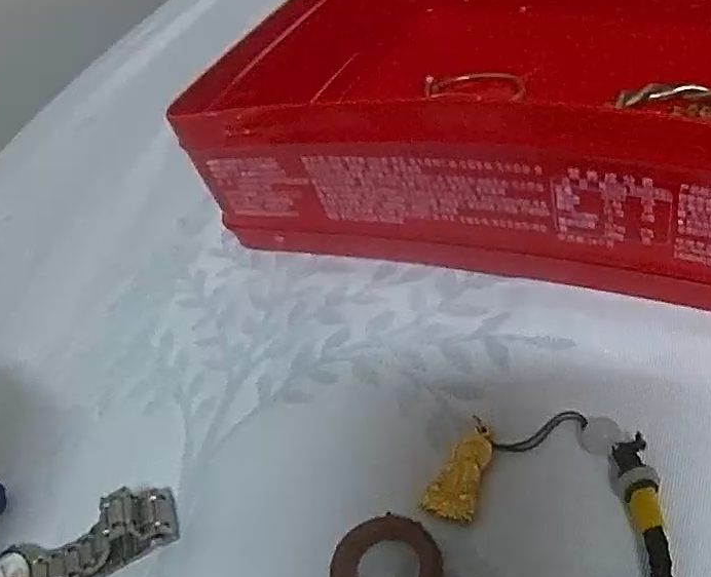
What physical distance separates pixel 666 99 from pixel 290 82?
0.560 ft

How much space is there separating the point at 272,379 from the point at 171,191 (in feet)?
0.518

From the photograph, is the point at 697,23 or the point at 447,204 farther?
the point at 697,23

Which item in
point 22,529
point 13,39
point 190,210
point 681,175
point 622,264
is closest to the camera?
point 681,175

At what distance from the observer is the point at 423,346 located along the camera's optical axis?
0.657 feet

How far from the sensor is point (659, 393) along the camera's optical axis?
16.2cm

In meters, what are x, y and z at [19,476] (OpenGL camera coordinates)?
(-0.141, -0.069, -0.226)

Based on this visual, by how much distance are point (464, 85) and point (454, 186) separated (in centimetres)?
13.9

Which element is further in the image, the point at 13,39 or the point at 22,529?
the point at 13,39

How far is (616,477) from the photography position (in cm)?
14.9

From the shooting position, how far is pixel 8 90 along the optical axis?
3.057 feet

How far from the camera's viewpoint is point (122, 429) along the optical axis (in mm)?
220

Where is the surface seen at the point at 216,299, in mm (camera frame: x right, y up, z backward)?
(-56, -3, -250)

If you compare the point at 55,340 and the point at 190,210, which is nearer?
the point at 55,340

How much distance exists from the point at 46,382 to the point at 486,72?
0.847ft

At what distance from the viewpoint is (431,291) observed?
8.48 inches

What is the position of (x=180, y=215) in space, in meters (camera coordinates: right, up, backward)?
(-0.086, 0.039, -0.304)

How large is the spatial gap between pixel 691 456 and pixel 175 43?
20.43 inches

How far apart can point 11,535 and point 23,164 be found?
0.362 m

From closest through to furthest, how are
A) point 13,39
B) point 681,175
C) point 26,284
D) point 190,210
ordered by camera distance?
1. point 681,175
2. point 190,210
3. point 26,284
4. point 13,39

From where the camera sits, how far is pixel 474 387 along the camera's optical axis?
0.183 m

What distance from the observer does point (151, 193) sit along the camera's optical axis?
333 mm

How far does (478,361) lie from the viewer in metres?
0.190
